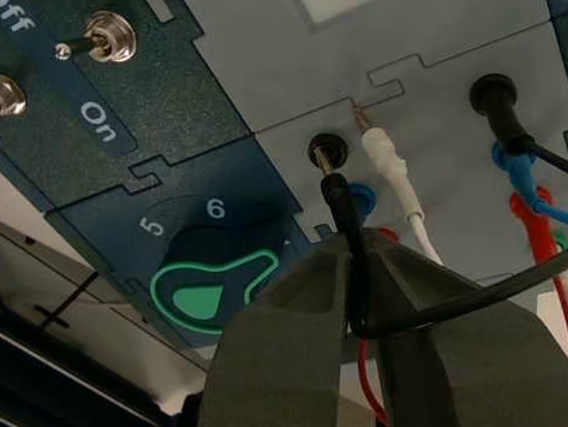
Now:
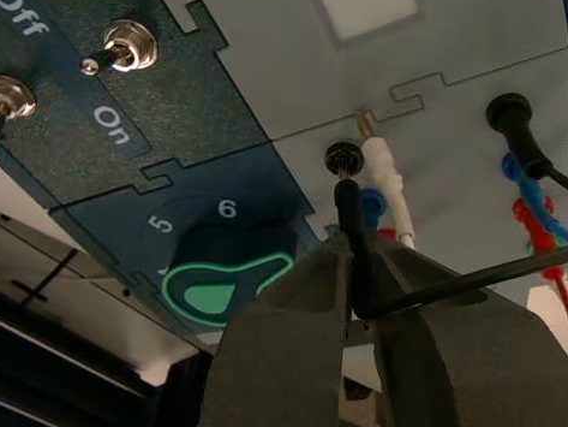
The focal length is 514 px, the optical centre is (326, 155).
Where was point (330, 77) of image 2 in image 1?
[307, 63]
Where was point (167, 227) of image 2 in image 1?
[158, 230]
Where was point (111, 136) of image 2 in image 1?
[98, 133]
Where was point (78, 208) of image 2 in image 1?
[72, 211]
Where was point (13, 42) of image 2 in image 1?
[2, 39]
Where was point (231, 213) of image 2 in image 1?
[219, 213]
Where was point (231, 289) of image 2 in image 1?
[219, 291]
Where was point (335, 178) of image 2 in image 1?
[320, 173]
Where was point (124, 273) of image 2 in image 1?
[120, 281]
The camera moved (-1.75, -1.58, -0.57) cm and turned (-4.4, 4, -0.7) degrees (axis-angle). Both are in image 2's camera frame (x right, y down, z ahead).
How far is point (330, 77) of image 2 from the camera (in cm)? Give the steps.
Match in image 1: (307, 63)
Lens distortion: small
Without the rotation = (307, 63) rotated by (4.4, -4, 0.7) degrees = (272, 21)
Disparity in x = 272 - 330 = -58 px
Pixels from centre = 272 - 326 = -54 px
Depth = (focal length * move right - pixels from centre * move ahead) / disparity = (514 * (-1.75) - (-54) * (-0.57)) / (-58) = (-899.5 - 30.78) / (-58) = -930.28 / (-58) = 16.0 cm
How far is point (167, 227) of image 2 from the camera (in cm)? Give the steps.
Match in image 1: (158, 230)
Lens distortion: small
Without the rotation = (158, 230) rotated by (4.4, -4, 0.7) degrees = (118, 189)
Disparity in x = 118 - 167 = -49 px
Pixels from centre = 118 - 326 = -208 px
Depth = (focal length * move right - pixels from centre * move ahead) / disparity = (514 * (-1.75) - (-208) * (-0.57)) / (-49) = (-899.5 - 118.56) / (-49) = -1018.06 / (-49) = 20.8 cm
